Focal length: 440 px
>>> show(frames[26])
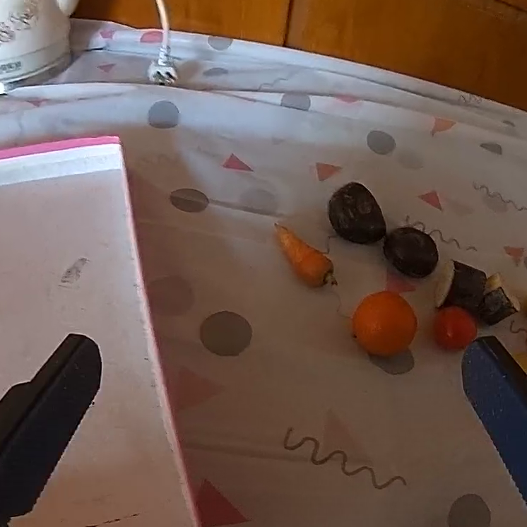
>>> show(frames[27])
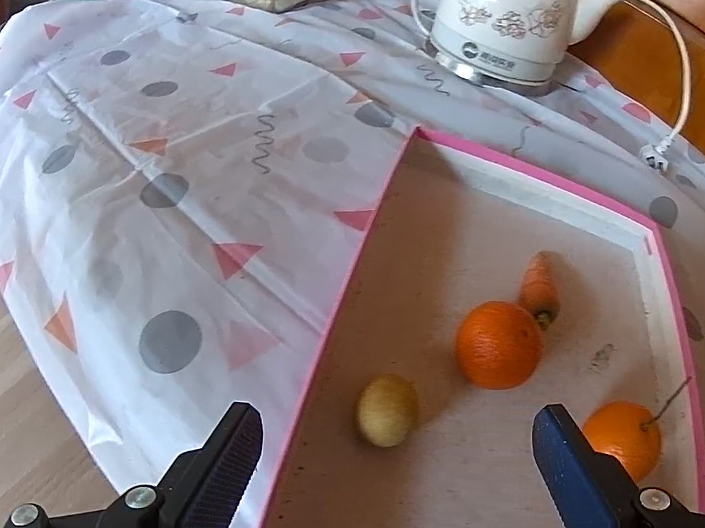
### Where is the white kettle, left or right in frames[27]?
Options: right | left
right

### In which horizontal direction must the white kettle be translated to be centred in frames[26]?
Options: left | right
right

